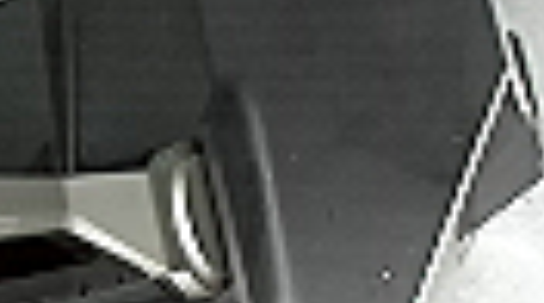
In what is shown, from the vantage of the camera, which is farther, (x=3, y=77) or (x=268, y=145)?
(x=3, y=77)

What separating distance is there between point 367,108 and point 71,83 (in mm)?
308

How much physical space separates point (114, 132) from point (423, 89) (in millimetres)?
288

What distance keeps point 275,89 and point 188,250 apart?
14.7 centimetres

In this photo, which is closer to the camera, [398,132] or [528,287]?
[398,132]

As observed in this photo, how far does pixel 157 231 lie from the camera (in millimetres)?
360

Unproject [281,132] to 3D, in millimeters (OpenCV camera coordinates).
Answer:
(7, -14, 438)

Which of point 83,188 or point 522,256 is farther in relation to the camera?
point 522,256

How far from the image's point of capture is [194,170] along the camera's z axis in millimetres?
400

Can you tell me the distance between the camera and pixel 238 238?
1.359ft

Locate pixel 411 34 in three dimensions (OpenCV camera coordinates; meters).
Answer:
(0.100, -0.085, 0.423)

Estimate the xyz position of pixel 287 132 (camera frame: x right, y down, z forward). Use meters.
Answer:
(0.011, -0.014, 0.437)

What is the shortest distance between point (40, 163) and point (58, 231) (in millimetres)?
255

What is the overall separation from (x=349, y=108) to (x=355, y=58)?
38 millimetres

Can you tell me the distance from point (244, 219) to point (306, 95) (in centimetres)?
10.7

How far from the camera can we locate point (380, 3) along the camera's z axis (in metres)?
0.43

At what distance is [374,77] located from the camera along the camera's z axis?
42.7cm

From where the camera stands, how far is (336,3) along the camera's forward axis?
1.459 ft

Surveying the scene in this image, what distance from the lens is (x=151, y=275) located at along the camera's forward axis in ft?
1.17

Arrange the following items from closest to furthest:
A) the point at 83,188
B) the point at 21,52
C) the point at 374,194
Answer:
the point at 83,188, the point at 374,194, the point at 21,52

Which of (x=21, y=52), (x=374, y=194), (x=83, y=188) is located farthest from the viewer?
(x=21, y=52)

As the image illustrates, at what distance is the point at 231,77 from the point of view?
455 millimetres

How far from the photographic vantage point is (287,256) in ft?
1.37
